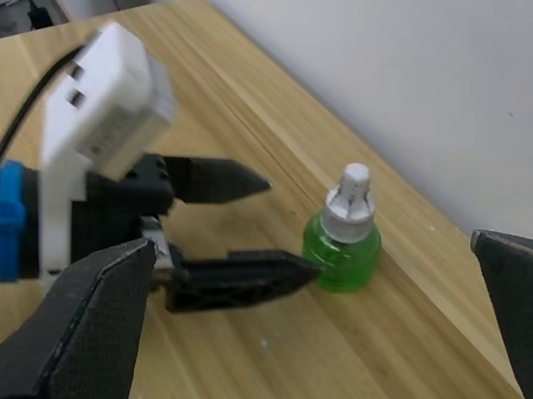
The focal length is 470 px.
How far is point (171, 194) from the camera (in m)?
0.197
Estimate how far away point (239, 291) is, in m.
0.217
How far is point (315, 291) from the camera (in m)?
0.252
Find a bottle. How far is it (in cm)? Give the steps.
Position in the image: (342, 237)
Endpoints: (332, 189), (349, 290)
Span in pixels = sqrt((349 - 332)^2 + (290 - 189)^2) = 102 px
Actual span ≈ 5.7 cm
Distance from the camera = focal length * actual span / span in pixels = 470 * 5.7 / 102 = 26.3 cm
